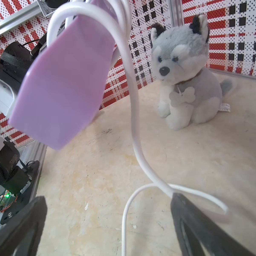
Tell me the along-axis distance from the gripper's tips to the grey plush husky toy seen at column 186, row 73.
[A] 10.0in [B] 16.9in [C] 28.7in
[A]

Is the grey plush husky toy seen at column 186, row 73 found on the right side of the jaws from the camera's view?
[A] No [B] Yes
[B]

